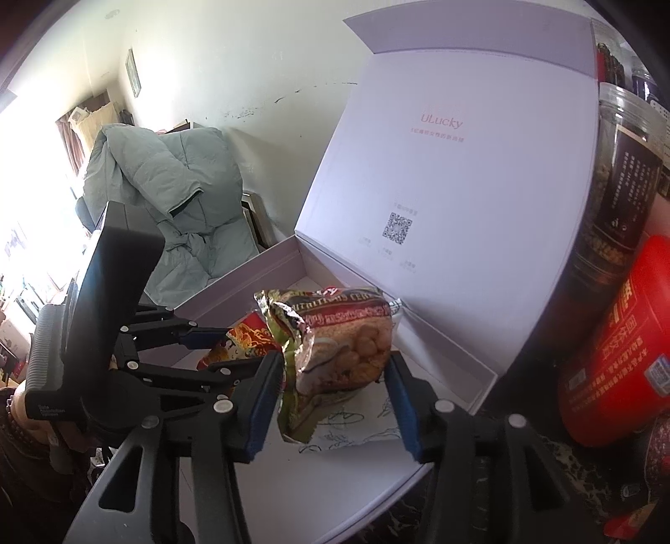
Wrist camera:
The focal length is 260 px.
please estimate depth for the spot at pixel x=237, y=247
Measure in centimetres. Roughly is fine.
74
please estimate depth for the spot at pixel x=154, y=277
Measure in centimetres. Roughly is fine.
54
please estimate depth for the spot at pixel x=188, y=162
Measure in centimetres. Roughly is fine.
59
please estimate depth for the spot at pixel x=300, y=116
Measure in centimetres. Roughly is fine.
42
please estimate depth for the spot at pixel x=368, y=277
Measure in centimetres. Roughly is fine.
19
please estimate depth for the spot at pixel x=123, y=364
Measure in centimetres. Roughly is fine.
10
